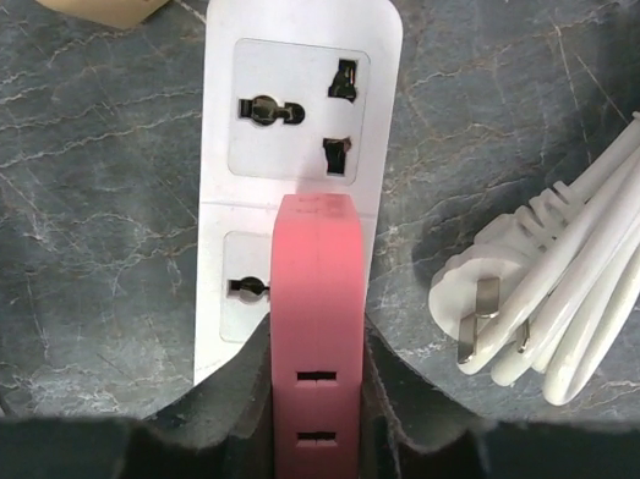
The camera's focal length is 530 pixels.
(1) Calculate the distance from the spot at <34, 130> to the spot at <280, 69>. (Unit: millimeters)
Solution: 87
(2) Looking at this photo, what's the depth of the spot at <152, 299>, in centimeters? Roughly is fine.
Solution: 18
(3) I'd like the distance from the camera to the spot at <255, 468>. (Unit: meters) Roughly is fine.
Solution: 0.08
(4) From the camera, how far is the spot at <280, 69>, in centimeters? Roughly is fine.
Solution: 13
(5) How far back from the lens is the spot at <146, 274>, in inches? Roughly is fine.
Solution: 7
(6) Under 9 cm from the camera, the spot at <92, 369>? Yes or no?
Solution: no
